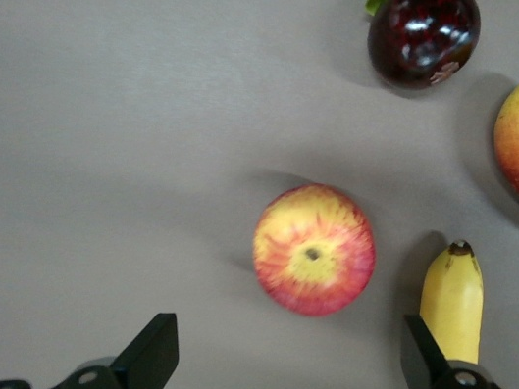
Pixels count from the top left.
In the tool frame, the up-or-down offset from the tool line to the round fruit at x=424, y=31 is fourteen centimetres up.
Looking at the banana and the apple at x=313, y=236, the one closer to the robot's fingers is the apple.
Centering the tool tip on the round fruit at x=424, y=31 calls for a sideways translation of seven centimetres right.
